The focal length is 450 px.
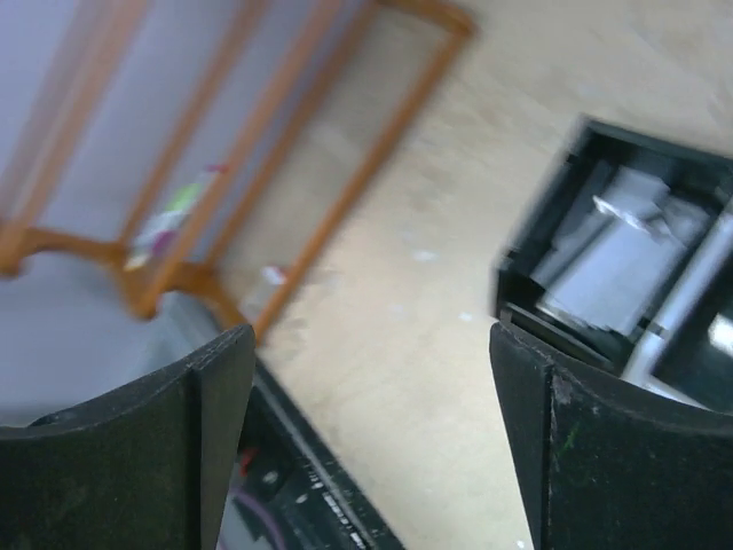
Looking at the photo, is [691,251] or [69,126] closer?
[691,251]

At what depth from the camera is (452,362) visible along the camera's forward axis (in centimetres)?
46.4

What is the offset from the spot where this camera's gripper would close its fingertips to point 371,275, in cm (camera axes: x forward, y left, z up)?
(39.3, 0.2, 2.2)

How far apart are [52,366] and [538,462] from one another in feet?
2.69

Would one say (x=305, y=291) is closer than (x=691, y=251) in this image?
No

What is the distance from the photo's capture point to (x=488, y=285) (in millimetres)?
457

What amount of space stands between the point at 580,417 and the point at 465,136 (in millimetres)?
462

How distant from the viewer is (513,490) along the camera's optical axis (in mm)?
408

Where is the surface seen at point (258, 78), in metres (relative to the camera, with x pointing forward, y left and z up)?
(0.562, 0.146, 0.255)

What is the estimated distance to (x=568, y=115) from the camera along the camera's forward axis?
1.441 ft

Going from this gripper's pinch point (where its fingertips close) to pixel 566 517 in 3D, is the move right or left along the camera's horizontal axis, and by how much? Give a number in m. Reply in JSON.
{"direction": "right", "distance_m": 0.041}

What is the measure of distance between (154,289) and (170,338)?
0.876 feet

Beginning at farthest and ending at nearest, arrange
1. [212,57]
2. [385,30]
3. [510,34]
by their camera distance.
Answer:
[385,30]
[212,57]
[510,34]

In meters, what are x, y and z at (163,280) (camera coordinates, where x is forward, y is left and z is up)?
(0.514, 0.242, 0.001)

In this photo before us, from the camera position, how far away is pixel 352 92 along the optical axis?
613 millimetres

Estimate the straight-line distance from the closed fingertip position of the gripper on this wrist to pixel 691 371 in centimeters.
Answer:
30.6

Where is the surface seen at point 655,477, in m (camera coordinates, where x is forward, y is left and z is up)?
(0.062, -0.039, -0.027)

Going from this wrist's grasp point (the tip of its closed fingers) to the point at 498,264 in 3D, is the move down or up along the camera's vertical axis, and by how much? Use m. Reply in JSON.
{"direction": "up", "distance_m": 0.030}

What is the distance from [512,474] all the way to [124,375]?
704mm

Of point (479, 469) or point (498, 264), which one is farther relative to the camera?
point (479, 469)

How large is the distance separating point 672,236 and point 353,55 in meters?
0.47

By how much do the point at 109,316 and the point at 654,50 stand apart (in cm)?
80.3

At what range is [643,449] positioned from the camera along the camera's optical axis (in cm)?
6.5

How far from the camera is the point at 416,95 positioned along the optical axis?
1.710ft

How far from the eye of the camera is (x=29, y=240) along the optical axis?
49.4 cm

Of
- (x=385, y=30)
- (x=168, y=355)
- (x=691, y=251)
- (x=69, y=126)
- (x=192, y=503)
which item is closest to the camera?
(x=192, y=503)

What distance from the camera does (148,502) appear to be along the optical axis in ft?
0.27
